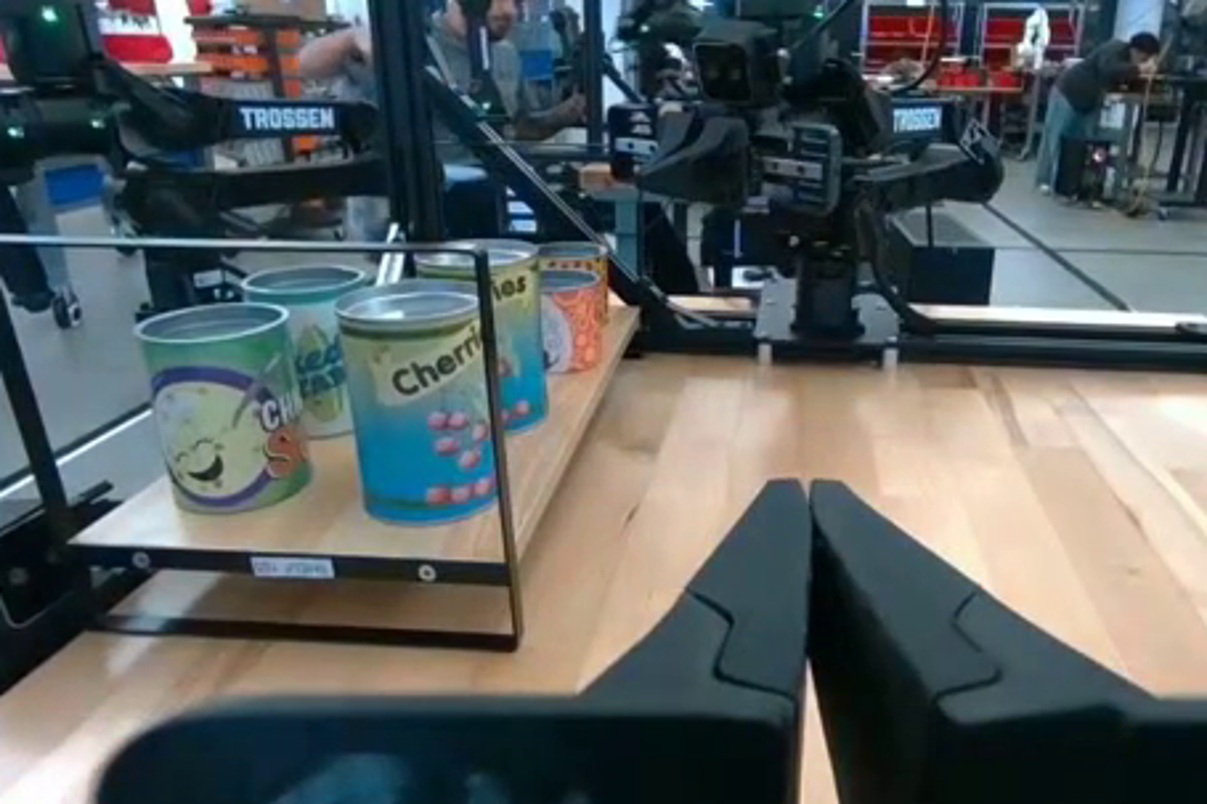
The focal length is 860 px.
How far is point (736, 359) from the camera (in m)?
0.747
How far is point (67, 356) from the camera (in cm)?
321.2
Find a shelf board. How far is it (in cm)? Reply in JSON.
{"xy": [319, 524], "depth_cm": 39.6}
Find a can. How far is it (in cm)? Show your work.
Pixel: (221, 348)
Opposite edges: (209, 305), (239, 510)
Size in the image = √((239 − 209)² + (510 − 305)²) = 207 px
Physical size ≈ 10.0 cm
Depth = focal length × physical size ÷ size in the image = 860 × 10.0 ÷ 207 = 41.5 cm
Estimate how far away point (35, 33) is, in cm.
67.5
